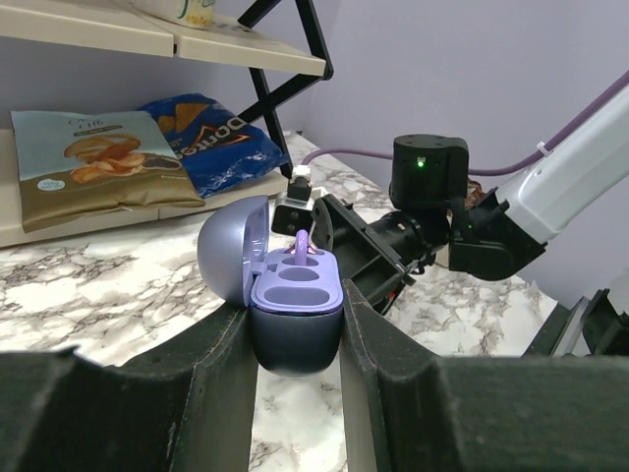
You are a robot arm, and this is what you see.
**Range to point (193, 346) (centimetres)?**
8.5 centimetres

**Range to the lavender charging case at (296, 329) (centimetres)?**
10.1 centimetres

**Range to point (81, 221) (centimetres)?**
43.5 centimetres

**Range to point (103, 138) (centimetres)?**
52.5 centimetres

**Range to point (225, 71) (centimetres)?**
75.8 centimetres

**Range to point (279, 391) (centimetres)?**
36.0 centimetres

